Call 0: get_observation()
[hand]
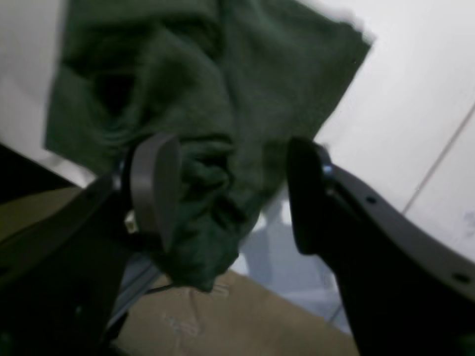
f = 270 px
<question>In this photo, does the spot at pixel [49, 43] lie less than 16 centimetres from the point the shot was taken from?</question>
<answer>no</answer>
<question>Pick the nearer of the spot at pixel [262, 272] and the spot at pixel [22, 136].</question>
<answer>the spot at pixel [262, 272]</answer>
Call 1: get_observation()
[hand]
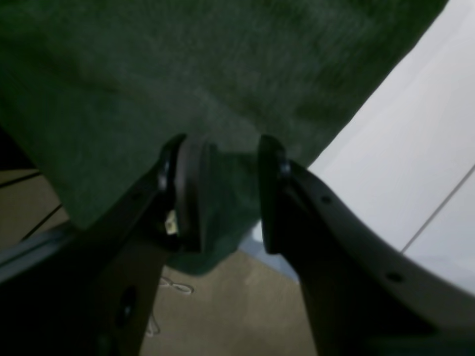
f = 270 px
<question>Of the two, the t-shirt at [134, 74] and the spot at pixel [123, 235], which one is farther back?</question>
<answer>the t-shirt at [134, 74]</answer>
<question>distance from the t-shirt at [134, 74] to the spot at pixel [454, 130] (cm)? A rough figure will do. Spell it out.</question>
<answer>eighteen centimetres</answer>
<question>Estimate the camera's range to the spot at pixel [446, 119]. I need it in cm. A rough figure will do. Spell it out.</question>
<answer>fifteen centimetres</answer>
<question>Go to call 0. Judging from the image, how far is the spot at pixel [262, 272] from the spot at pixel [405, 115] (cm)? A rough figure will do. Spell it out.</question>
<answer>sixteen centimetres</answer>
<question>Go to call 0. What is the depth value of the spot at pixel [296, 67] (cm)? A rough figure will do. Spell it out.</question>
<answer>sixteen centimetres</answer>
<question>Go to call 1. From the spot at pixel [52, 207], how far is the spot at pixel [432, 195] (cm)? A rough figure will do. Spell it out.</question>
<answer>one hundred forty-four centimetres</answer>
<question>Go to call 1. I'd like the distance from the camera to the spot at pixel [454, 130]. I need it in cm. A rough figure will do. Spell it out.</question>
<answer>fifteen centimetres</answer>
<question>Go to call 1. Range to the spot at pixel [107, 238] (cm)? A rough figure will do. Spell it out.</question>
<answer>seven centimetres</answer>
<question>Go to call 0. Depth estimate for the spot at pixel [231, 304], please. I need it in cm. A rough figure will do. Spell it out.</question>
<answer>one hundred twenty-six centimetres</answer>
